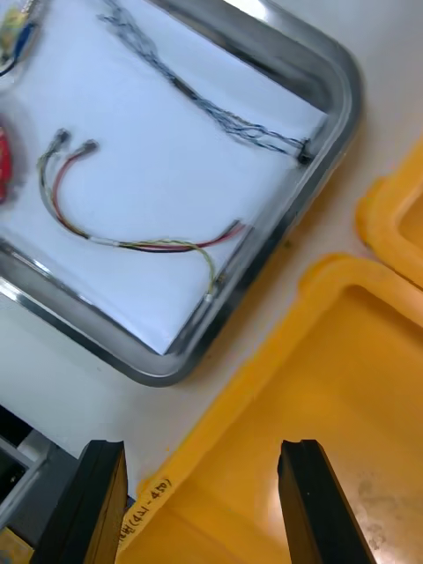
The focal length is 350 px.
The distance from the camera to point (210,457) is 0.302 m.
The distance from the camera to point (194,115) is 0.242 m.
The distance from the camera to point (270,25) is 0.195 m.
